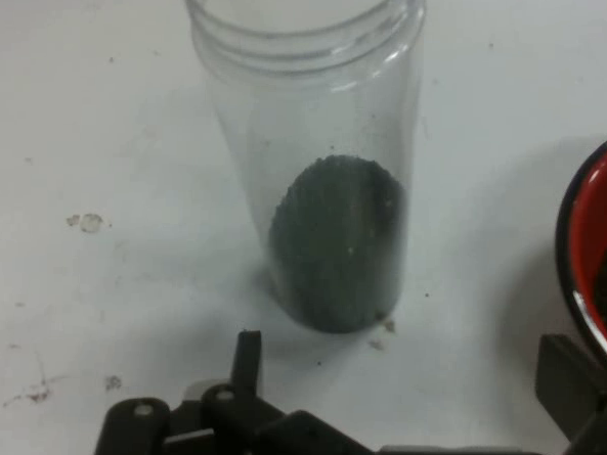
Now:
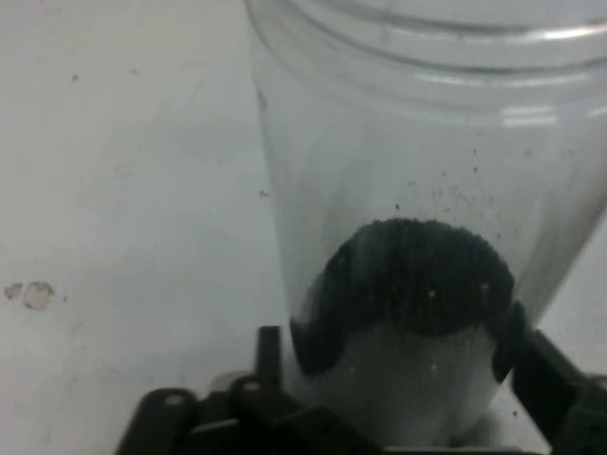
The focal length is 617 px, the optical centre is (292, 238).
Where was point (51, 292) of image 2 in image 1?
[100, 221]
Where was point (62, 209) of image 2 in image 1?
[106, 161]
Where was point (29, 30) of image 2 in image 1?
[73, 21]
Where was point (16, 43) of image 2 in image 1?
[64, 32]
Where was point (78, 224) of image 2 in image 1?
[117, 172]
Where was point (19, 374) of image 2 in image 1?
[81, 277]
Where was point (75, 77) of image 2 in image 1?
[110, 59]
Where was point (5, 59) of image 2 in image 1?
[56, 46]
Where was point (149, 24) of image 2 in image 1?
[168, 12]
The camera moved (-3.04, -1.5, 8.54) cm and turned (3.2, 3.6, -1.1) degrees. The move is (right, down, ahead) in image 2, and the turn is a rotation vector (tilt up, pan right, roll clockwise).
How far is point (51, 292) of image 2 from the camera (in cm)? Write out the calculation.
In image 1: (100, 221)
Lens distortion: small
With the camera's turn undone = (100, 221) rotated by (-3.2, -3.6, 1.1) degrees = (57, 251)
Parallax in y = 251 - 292 = -41 px
Pixels from centre = 251 - 238 = 13 px
Depth = (focal length * move down - pixels from centre * move ahead) / parallax = (617 * (-1.5) - 13 * 8.54) / (-41) = (-925.5 - 111.02) / (-41) = -1036.52 / (-41) = 25.3 cm
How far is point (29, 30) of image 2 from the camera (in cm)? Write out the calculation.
In image 1: (73, 21)
Lens distortion: small
With the camera's turn undone = (73, 21) rotated by (-3.2, -3.6, 1.1) degrees = (37, 50)
Parallax in y = 50 - 30 = 20 px
Pixels from centre = 50 - 238 = -188 px
Depth = (focal length * move down - pixels from centre * move ahead) / parallax = (617 * (-1.5) - (-188) * 8.54) / 20 = (-925.5 - (-1605.52)) / 20 = 680.02 / 20 = 34.0 cm
